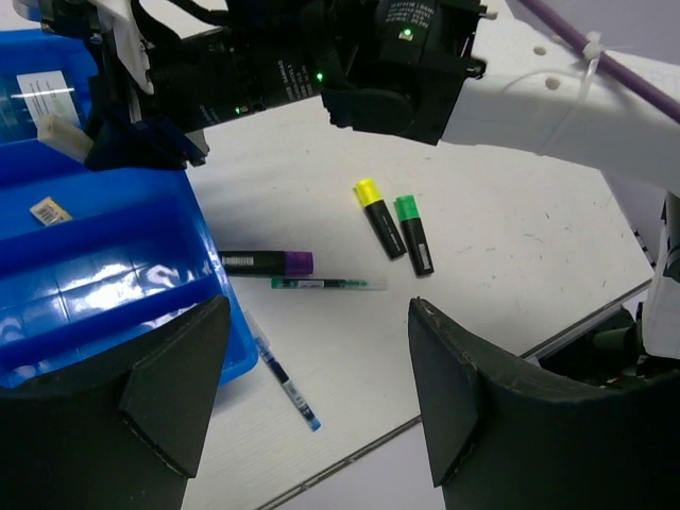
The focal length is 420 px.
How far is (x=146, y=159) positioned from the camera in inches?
12.57

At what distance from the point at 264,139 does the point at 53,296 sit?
0.281m

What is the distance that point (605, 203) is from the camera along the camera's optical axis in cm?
70.2

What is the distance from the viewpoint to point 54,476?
0.202 ft

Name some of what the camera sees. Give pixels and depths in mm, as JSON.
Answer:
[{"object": "green-capped highlighter", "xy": [414, 233], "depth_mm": 528}, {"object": "blue pen", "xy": [285, 376], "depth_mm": 428}, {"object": "purple-tipped marker", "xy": [267, 262], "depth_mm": 449}, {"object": "yellow-capped highlighter", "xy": [377, 216], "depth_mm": 516}, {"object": "green pen", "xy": [324, 283], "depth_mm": 474}]

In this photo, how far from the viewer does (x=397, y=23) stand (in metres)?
0.228

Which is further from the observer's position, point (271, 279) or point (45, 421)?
point (271, 279)

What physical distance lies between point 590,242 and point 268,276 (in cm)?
52.5

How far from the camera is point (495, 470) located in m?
0.069

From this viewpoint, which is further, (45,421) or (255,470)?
(255,470)

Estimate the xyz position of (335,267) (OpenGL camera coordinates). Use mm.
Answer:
(4, -9, -491)

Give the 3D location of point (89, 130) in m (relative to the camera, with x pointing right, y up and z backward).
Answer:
(-0.185, 0.098, -0.315)

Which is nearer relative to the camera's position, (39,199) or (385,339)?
(39,199)

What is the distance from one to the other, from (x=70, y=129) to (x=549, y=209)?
635 millimetres

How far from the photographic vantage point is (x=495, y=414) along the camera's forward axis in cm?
6.9

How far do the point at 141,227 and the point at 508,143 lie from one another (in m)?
0.339

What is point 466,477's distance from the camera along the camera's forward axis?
8.4cm

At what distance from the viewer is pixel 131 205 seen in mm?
374
